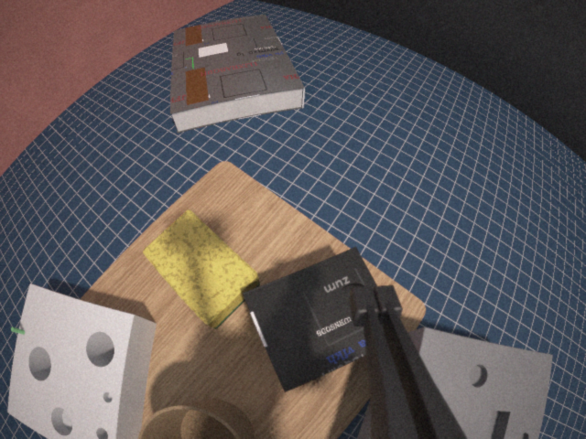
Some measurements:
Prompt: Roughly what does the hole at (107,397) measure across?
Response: 0.9 centimetres

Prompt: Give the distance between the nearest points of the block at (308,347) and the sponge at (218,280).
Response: 0.7 centimetres

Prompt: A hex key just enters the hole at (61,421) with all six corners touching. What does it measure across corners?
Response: 2.6 centimetres

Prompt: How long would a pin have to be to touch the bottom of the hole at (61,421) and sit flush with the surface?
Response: 1.6 centimetres

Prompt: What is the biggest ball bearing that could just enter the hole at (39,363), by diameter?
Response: 3.1 centimetres

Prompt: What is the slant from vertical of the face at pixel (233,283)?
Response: 90 deg

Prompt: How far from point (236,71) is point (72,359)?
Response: 37.9 centimetres

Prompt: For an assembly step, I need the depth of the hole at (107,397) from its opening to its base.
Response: 0.8 centimetres

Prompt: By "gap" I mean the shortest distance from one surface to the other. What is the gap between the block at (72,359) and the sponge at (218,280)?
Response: 3.7 centimetres

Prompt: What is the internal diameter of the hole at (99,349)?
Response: 2.9 centimetres

